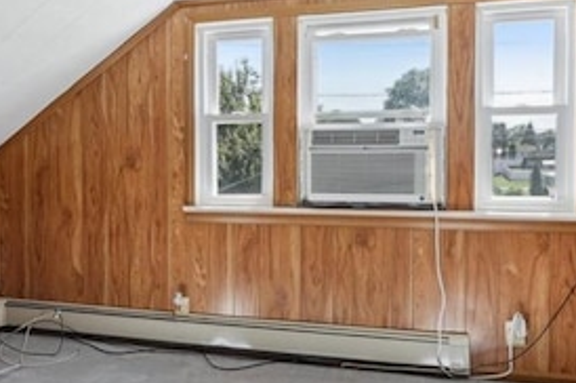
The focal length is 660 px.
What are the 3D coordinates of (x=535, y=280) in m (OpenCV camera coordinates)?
(1.25, 0.45, 3.53)

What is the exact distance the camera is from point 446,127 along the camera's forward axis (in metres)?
3.62

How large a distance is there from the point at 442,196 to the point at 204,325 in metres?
1.55

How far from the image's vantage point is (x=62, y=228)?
4173mm

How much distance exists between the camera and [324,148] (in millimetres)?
3805

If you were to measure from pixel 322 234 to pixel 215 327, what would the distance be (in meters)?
0.84

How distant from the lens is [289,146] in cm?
384

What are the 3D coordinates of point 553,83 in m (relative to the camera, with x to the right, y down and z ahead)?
(1.36, -0.57, 3.56)

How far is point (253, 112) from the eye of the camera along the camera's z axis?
394cm

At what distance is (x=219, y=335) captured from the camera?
152 inches

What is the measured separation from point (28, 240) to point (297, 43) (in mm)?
2195

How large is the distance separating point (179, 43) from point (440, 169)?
169 cm

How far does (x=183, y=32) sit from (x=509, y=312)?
2402 millimetres

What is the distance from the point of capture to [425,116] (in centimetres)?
370

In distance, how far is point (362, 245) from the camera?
3.73 meters

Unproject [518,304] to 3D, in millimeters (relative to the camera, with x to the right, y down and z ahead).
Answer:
(1167, 574, 3543)

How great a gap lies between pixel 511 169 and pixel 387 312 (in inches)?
39.9

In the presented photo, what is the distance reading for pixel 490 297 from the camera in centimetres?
356
